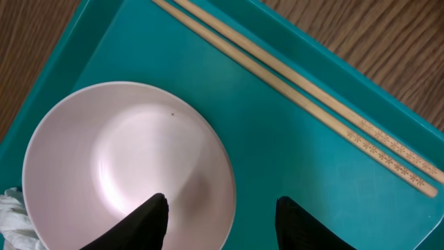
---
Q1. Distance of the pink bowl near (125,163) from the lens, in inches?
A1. 7 inches

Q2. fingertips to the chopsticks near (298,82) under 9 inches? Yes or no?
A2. Yes

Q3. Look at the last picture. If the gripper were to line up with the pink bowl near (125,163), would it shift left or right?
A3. Left

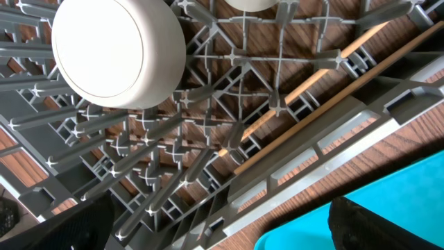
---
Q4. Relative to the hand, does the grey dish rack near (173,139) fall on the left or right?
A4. Left

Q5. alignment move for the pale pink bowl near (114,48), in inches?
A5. Left: 3 inches, up: 2 inches

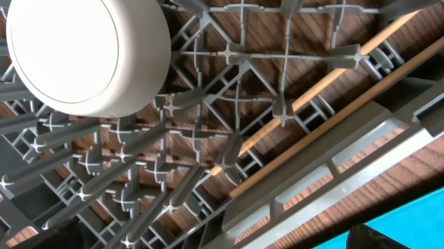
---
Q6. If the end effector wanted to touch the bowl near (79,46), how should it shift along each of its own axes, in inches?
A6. Left: 3 inches, up: 2 inches, forward: 5 inches

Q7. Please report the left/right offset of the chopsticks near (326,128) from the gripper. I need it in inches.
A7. Right: 4 inches

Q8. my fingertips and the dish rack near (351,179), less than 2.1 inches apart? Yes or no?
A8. No

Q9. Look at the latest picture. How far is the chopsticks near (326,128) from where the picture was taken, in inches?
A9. 10 inches

